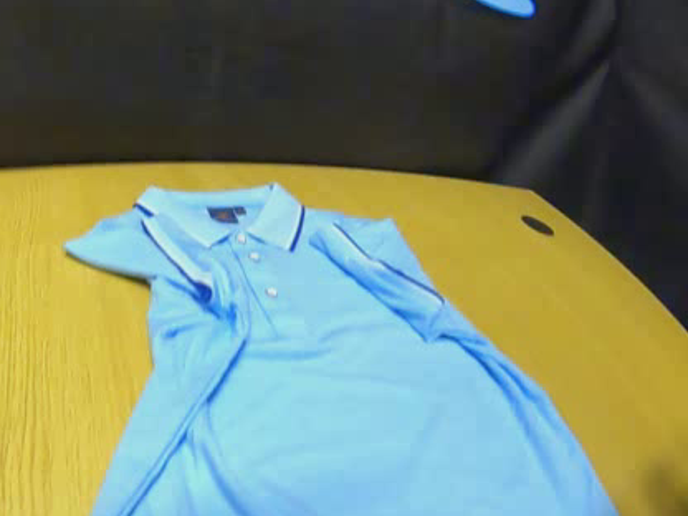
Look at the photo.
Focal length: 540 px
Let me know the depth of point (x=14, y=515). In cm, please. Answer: About 17.8 centimetres
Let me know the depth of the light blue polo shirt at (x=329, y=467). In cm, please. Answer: About 26.7 centimetres
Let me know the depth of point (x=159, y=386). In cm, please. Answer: About 27.5 centimetres
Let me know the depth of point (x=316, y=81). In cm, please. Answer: About 62.7 centimetres
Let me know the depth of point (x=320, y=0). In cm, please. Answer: About 56.2 centimetres
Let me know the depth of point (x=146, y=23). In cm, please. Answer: About 48.7 centimetres
